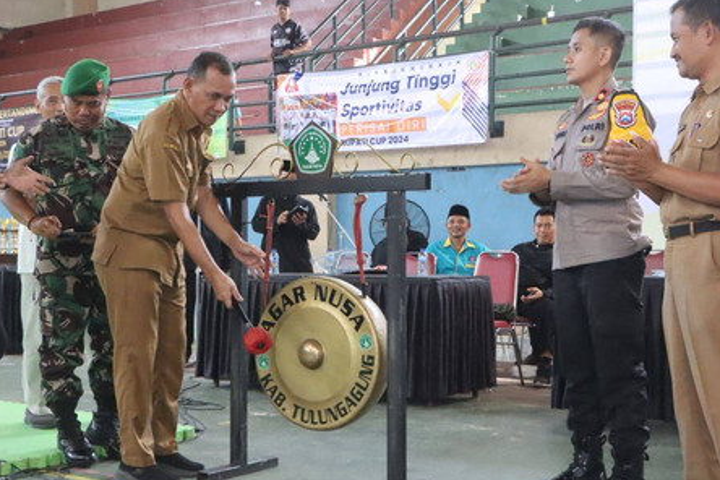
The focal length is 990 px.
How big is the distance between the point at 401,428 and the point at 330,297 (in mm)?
522

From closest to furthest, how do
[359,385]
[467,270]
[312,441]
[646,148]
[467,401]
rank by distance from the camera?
1. [646,148]
2. [359,385]
3. [312,441]
4. [467,401]
5. [467,270]

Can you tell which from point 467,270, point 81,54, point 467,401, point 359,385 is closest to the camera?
point 359,385

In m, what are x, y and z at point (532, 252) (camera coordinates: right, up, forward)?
(1.23, -0.09, 7.18)

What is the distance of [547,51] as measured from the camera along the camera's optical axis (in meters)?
10.8

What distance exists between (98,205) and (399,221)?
1.30 meters

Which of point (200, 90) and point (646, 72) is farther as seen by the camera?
point (646, 72)

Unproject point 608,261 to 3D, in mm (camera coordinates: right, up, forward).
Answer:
(794, -71, 3223)

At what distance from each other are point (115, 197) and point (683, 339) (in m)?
1.91

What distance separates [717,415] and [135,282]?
6.22ft

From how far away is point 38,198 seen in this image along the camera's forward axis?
3845 mm

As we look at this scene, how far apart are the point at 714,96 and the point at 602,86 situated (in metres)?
0.51

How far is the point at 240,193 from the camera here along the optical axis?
3.83 m

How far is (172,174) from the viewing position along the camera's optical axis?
10.8 ft

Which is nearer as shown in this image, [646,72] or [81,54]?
[646,72]

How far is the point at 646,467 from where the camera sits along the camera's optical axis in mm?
4037

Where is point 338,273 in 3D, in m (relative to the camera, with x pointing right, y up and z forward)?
(-0.14, -0.21, 6.14)

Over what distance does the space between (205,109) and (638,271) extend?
154cm

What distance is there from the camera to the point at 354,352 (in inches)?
131

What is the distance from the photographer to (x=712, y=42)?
9.40 feet

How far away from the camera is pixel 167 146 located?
331 cm

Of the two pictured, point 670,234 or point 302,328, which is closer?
point 670,234

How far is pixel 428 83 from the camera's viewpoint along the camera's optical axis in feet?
31.4
